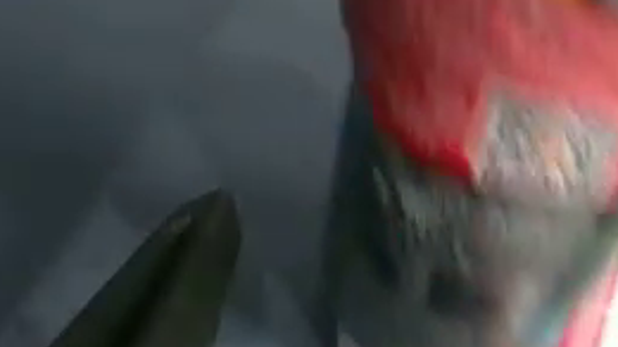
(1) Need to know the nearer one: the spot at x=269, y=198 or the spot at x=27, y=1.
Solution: The spot at x=269, y=198
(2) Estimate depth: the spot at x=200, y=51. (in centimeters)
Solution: 28.3 centimetres
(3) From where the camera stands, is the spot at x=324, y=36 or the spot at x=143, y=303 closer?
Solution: The spot at x=143, y=303
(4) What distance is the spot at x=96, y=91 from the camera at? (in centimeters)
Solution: 27.6 centimetres
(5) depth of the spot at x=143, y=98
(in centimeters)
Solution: 27.4 centimetres
